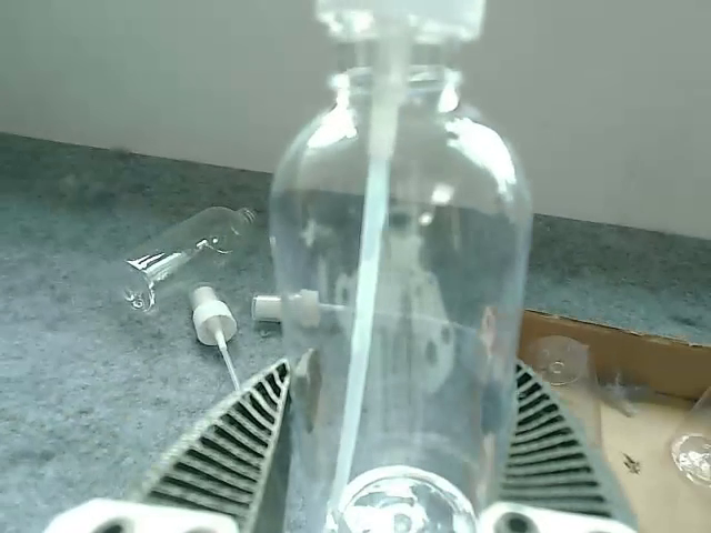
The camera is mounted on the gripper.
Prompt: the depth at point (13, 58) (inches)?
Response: That's 17.8 inches.

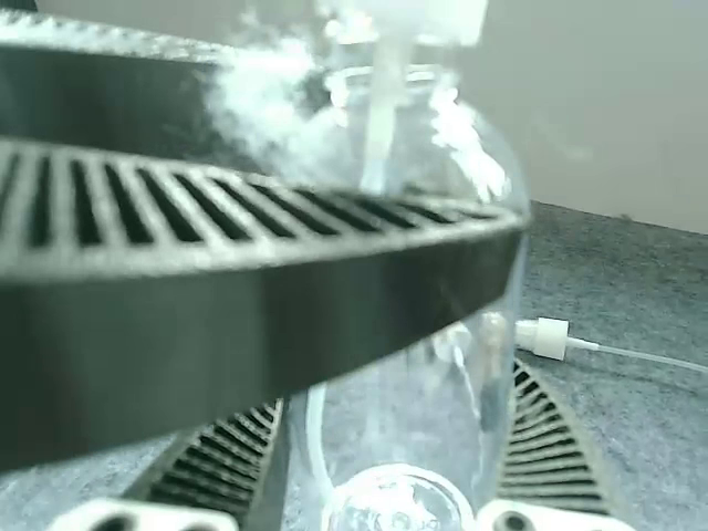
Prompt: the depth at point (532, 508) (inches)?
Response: That's 2.9 inches.

